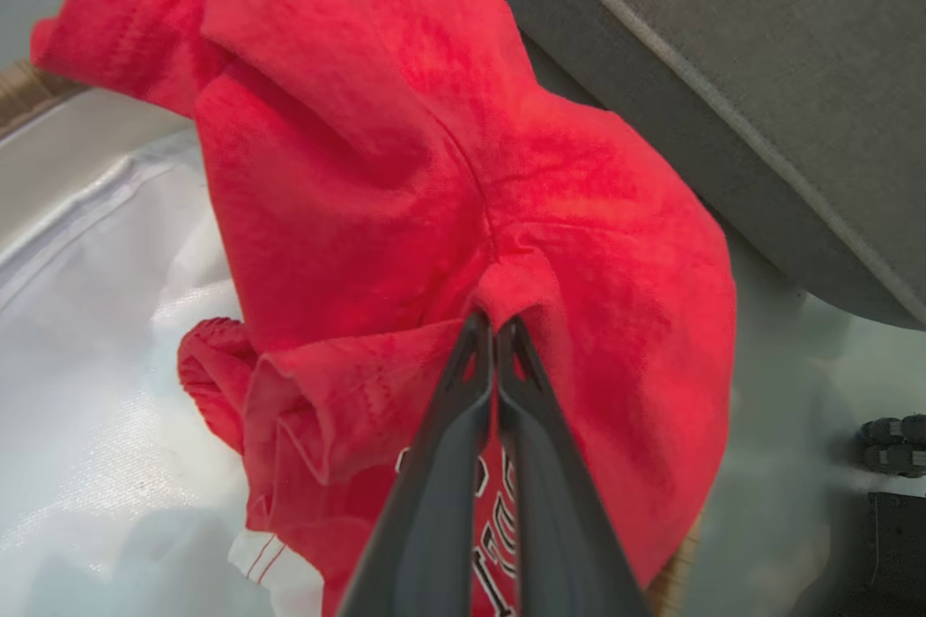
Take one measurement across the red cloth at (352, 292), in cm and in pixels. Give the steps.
Actual span ≈ 16.9 cm
Edges: (179, 373), (655, 153)
Apparent span = √((655 - 179)² + (373 - 153)²) = 524 px
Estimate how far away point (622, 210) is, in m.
0.12
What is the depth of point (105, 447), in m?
0.16
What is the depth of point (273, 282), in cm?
12.2
